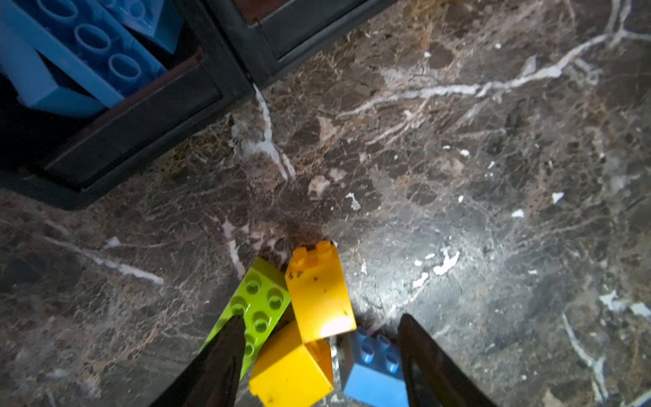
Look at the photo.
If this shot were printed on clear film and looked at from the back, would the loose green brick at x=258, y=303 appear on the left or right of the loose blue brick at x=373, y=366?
right
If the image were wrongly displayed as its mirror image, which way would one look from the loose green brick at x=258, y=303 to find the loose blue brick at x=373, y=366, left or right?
left
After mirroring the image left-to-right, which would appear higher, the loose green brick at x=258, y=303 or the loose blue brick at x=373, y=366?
the loose green brick
